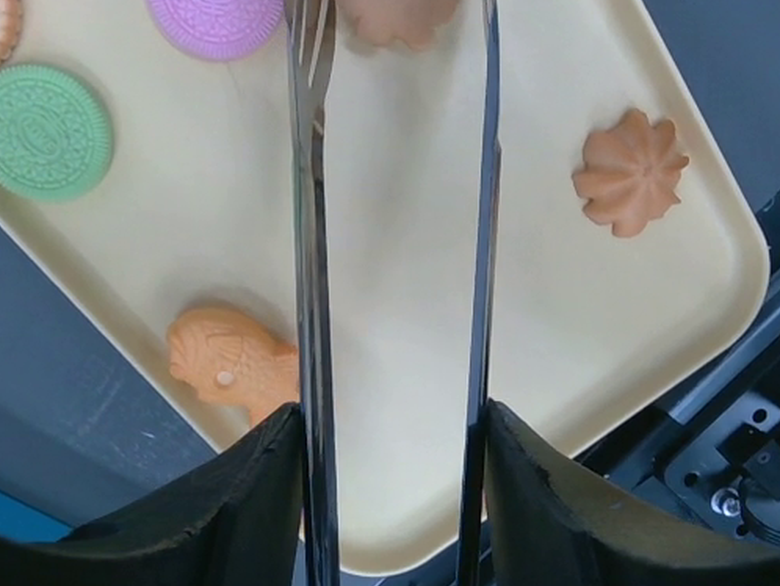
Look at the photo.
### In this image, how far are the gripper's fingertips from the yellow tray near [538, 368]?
4.8 in.

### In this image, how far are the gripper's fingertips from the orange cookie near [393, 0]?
5.7 in.

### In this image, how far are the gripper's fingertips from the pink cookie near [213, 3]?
5.9 in.

